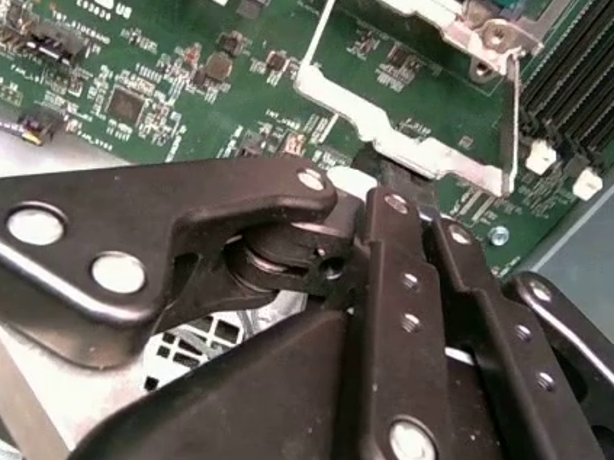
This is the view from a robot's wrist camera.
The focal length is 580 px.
Query: Distance between the cpu cover located at (410, 151) and the green motherboard located at (174, 47) please
Give it in m. Format: JSON
Result: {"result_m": 0.089}
Query: Pick the nearer of the cpu cover located at (410, 151) and the green motherboard located at (174, 47). Format: JSON
Result: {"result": "cpu cover"}
Query: Which one is deeper in the image, the surface at (208, 77) or the surface at (51, 212)? Format: JSON
Result: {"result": "surface at (208, 77)"}
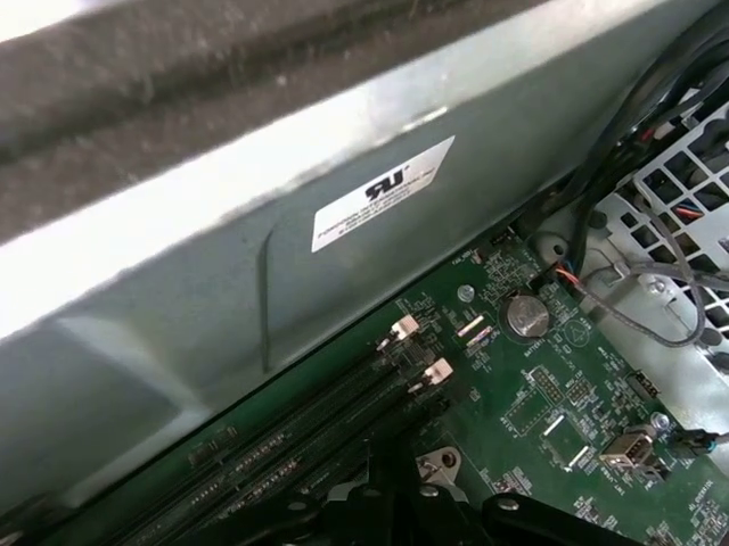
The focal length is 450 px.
Query: Distance between the surface at (711, 437) and the surface at (583, 328) please
Give it in m. Format: JSON
Result: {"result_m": 0.063}
Query: Pick the nearer of the round coin battery located at (526, 315) and the grey case wall located at (172, 342). Format: JSON
Result: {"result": "grey case wall"}
Query: Which one is deeper in the image, the surface at (275, 465) or the surface at (350, 180)? Format: JSON
Result: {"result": "surface at (275, 465)"}
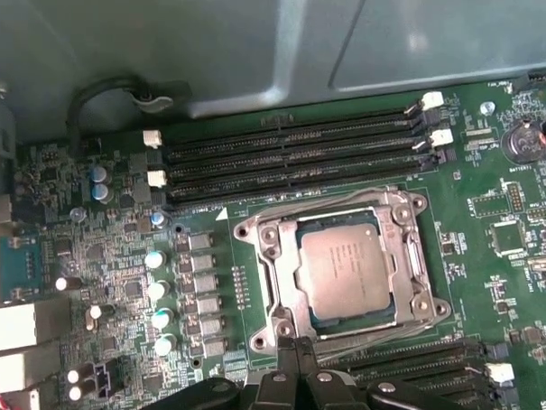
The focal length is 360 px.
Query: Distance between the cpu cover located at (276, 253) and the surface at (97, 344) please
Give it in m. Format: JSON
Result: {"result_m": 0.098}
Query: Pick the nearer of the surface at (50, 407) and the surface at (46, 38). Format: JSON
Result: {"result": "surface at (46, 38)"}
